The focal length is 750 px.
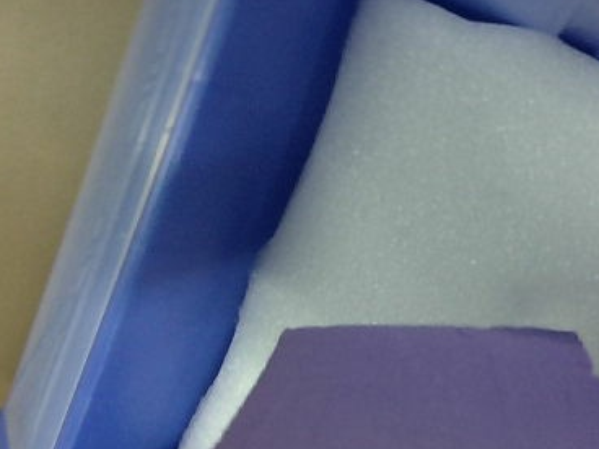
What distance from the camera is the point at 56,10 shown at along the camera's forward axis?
0.25m

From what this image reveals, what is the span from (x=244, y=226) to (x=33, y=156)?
97 millimetres

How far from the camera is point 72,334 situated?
193mm

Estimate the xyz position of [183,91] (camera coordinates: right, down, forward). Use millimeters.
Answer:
(-26, -30, 170)

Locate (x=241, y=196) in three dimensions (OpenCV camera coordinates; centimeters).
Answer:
(-1.5, -0.8, 19.8)

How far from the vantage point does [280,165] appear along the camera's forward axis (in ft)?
0.67

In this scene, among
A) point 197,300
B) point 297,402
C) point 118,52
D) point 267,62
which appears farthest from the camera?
point 118,52

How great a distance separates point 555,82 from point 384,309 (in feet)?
0.26

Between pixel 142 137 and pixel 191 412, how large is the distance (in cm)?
9.3

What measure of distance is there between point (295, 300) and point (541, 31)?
101mm

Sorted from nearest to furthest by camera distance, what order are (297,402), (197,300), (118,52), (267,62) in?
(297,402) → (267,62) → (197,300) → (118,52)

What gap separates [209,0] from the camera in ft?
0.54

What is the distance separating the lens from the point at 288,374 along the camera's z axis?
0.13 meters

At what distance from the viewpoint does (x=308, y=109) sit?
0.20m

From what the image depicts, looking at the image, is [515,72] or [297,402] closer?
[297,402]

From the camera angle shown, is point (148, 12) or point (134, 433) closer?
point (148, 12)

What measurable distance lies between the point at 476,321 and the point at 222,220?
7.6 centimetres

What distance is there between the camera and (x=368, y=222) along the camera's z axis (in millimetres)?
211

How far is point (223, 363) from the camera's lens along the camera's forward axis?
0.23 metres

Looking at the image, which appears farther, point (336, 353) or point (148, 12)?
point (148, 12)

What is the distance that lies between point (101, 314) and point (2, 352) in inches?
4.32

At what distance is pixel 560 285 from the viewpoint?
7.92 inches

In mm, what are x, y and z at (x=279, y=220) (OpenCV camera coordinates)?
(-6, -1, 217)
